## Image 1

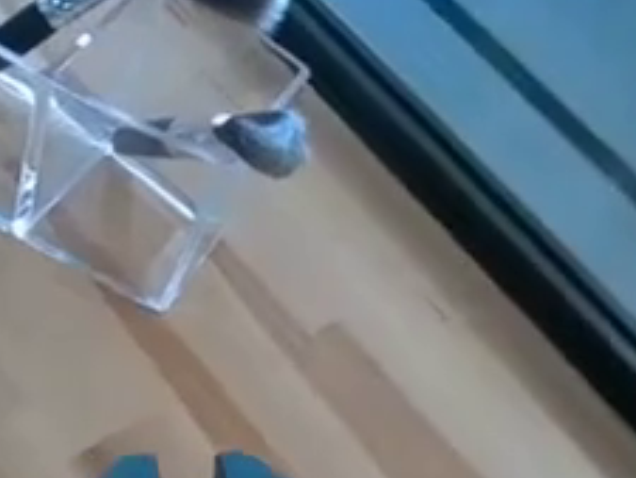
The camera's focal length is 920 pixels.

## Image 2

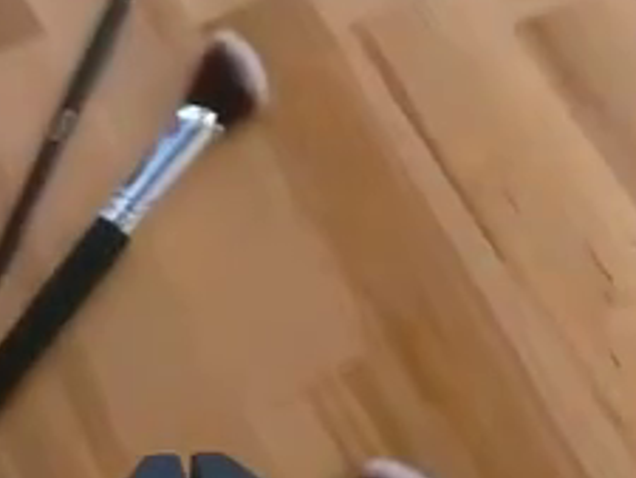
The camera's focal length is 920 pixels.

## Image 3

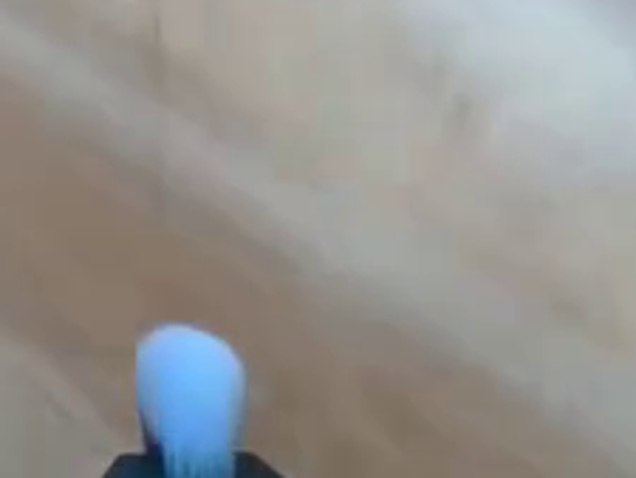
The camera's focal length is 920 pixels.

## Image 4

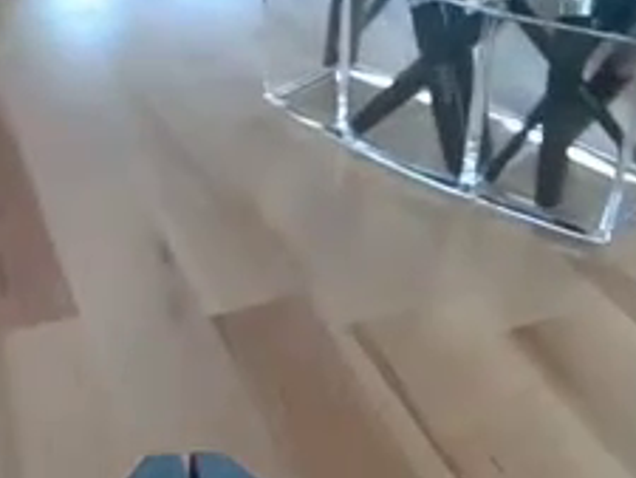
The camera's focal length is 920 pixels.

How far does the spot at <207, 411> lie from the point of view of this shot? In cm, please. Roughly 29 centimeters
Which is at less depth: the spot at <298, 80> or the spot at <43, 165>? The spot at <43, 165>
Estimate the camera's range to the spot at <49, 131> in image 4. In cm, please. Roughly 44 centimeters
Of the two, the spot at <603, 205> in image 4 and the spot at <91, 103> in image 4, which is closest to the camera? The spot at <603, 205> in image 4
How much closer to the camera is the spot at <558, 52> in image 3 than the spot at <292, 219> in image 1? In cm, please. 20 centimeters
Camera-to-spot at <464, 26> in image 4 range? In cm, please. Roughly 39 centimeters
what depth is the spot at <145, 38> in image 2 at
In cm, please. Roughly 29 centimeters
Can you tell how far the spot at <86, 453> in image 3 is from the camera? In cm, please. Roughly 13 centimeters
